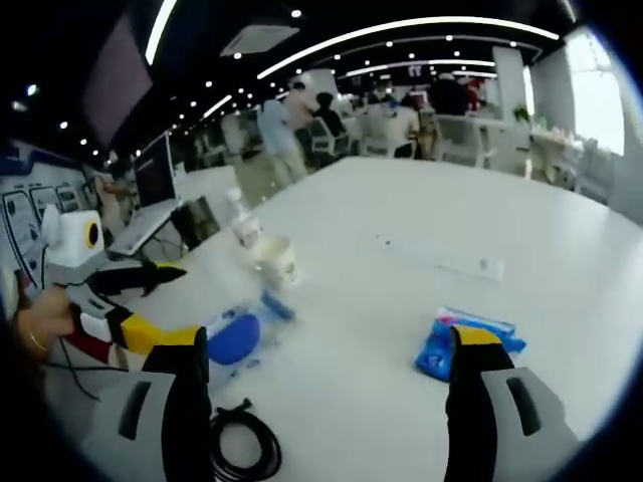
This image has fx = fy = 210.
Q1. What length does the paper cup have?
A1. Approx. 9.2 centimetres.

